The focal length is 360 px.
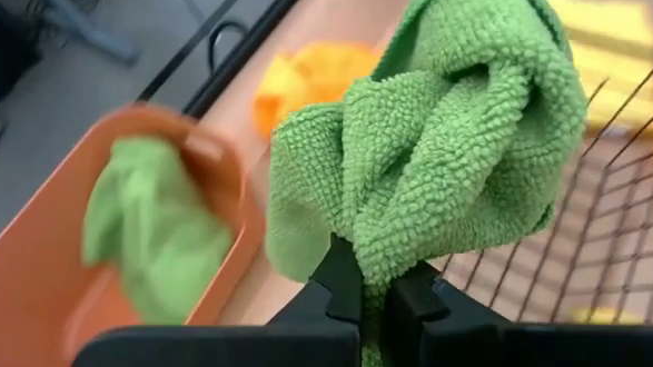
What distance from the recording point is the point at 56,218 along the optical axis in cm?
37.7

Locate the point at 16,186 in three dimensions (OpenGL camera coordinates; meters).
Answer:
(-1.521, -0.014, -1.748)

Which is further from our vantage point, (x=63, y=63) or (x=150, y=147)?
(x=63, y=63)

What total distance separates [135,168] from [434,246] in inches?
14.29

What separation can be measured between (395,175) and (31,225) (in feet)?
1.379

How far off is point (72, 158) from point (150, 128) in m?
0.086

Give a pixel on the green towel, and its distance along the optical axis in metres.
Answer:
[396,248], 0.079 metres

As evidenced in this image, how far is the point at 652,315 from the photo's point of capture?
1.062 feet

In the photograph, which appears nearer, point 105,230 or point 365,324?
point 365,324

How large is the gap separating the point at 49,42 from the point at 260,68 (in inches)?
98.07

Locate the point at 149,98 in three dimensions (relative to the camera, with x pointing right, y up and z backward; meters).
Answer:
(-0.936, 0.450, -1.908)

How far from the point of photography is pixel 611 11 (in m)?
0.437

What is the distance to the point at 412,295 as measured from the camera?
0.218ft

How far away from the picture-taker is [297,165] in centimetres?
10.4

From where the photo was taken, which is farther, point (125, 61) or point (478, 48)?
point (125, 61)

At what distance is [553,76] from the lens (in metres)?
0.082

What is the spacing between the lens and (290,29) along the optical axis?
22.17 inches

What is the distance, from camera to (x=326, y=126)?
0.346 ft
